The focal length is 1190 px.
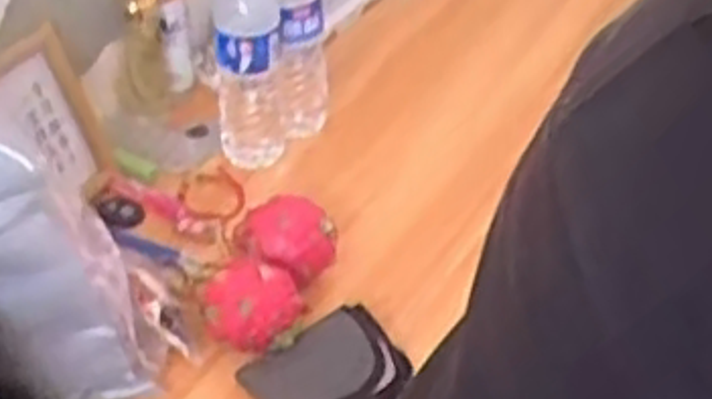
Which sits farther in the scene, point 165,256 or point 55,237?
point 165,256

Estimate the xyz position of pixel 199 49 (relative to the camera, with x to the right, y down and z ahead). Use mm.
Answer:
(-187, -179, 1421)

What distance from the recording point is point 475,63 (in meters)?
1.385

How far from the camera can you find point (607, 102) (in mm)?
303

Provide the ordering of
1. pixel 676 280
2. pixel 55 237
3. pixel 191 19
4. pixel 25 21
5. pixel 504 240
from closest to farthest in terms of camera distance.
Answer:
pixel 676 280 < pixel 504 240 < pixel 55 237 < pixel 25 21 < pixel 191 19

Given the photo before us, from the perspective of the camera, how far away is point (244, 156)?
1.233m

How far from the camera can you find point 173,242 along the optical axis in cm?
116.4

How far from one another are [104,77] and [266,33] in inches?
9.98

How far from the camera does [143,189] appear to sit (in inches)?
47.37

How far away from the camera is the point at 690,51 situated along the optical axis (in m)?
0.277

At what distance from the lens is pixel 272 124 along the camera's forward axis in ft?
4.056

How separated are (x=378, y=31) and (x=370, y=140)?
20.9cm

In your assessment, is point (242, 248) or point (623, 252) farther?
point (242, 248)

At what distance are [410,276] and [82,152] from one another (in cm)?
37.1

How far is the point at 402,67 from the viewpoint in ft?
4.555

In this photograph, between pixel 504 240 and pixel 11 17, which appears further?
pixel 11 17

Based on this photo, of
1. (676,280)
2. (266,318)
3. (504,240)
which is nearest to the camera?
(676,280)

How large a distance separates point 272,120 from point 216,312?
29.4cm

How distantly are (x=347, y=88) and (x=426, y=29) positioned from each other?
16.7cm

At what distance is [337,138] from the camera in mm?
1296

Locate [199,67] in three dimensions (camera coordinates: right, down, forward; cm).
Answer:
(-18.6, -15.7, 141.7)

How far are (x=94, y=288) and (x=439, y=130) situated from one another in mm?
496

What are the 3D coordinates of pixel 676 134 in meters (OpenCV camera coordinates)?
(0.075, -0.015, 0.279)
